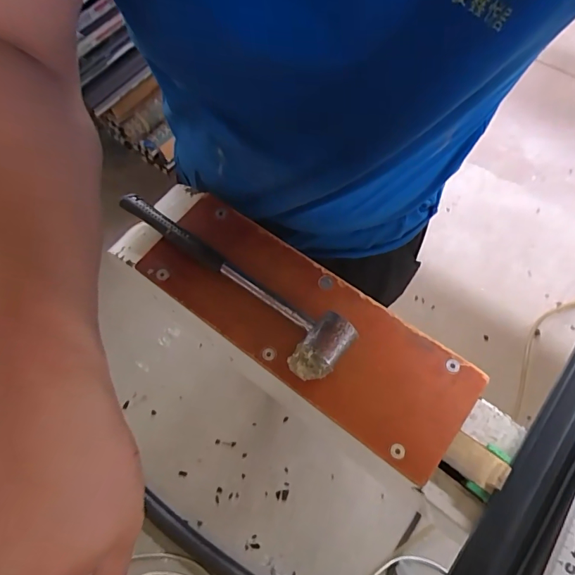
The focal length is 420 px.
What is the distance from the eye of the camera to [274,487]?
121.9 cm

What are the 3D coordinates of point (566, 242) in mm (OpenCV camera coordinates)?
(988, -159, 1479)

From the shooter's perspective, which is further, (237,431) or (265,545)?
(237,431)

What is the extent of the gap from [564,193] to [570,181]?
0.070m

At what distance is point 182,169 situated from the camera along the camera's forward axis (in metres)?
0.576

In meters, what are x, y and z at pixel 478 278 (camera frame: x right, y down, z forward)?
(0.658, -0.031, 1.444)

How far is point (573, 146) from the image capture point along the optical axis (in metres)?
1.659

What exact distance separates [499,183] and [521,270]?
1.207 ft

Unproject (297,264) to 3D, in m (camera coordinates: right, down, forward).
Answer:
(0.009, -0.021, 0.396)

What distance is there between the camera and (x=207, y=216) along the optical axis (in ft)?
1.402

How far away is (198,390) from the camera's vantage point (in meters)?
1.364

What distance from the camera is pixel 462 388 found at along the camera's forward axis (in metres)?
0.341

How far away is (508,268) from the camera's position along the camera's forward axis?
1451mm

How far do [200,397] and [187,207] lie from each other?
1.028 metres

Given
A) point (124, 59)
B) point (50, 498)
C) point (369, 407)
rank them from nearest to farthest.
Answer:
point (50, 498) < point (369, 407) < point (124, 59)

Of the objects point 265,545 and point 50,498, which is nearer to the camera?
point 50,498

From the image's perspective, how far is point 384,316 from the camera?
1.214ft

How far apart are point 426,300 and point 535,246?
460mm

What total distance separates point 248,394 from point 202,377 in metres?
0.162

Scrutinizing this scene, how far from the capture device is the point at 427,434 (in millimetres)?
330

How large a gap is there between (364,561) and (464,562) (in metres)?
0.960

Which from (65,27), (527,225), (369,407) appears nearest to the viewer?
(65,27)
